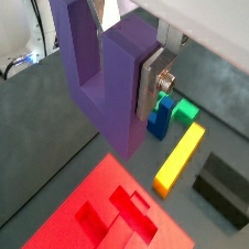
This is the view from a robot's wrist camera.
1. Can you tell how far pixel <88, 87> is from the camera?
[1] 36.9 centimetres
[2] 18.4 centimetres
2
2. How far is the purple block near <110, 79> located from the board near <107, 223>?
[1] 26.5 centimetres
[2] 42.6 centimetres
1
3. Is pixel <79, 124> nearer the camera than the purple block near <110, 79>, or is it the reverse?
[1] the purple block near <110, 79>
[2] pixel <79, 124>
1
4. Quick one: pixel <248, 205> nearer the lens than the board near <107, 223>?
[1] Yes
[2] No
2
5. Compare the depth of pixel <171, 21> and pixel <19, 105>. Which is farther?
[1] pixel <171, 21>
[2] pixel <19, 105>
2
